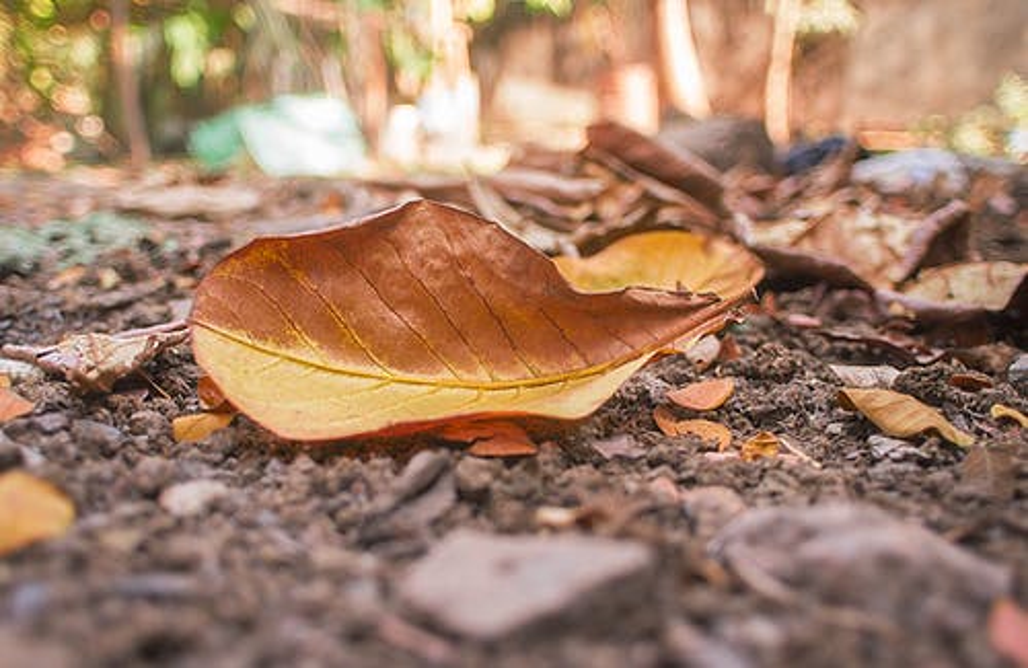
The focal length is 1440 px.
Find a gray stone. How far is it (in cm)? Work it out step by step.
Position in the image: (862, 562)
Endpoints: (720, 533), (1008, 592)
Span in pixels = √((1008 - 720)² + (592 - 533)²) = 294 px
Physical span ≈ 5.7 cm
Depth = focal length × physical span / span in pixels = 1440 × 5.7 / 294 = 27.9 cm
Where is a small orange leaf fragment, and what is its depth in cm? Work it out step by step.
Position in the image: (901, 414)
Endpoints: (839, 393), (973, 438)
Span in pixels = √((973 - 839)² + (438 - 393)²) = 141 px
Physical span ≈ 3.7 cm
Depth = focal length × physical span / span in pixels = 1440 × 3.7 / 141 = 37.8 cm
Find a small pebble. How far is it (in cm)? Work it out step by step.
Position in the image: (192, 496)
Endpoints: (161, 504), (227, 488)
Span in pixels = √((227 - 161)² + (504 - 488)²) = 68 px
Physical span ≈ 1.5 cm
Depth = focal length × physical span / span in pixels = 1440 × 1.5 / 68 = 31.8 cm
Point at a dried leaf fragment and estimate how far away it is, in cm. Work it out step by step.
Position in the image: (420, 329)
Endpoints: (190, 325), (720, 325)
Span in pixels = 720 - 190 = 530 px
Physical span ≈ 13.2 cm
Depth = focal length × physical span / span in pixels = 1440 × 13.2 / 530 = 35.9 cm
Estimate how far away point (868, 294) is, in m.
0.506
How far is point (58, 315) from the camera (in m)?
0.488
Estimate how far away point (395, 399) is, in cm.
34.8
